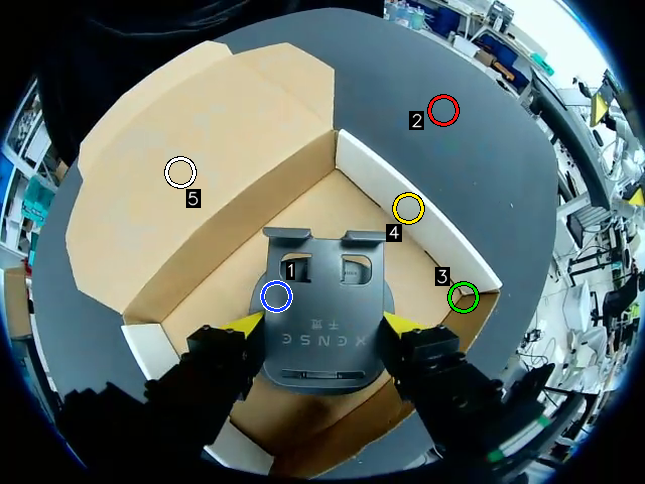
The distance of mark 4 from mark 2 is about 0.172m.
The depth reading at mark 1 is 0.092m.
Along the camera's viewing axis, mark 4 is 0.120m out.
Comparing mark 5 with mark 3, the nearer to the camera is mark 5.
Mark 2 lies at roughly 0.187m from the camera.
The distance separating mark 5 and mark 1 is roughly 0.088m.
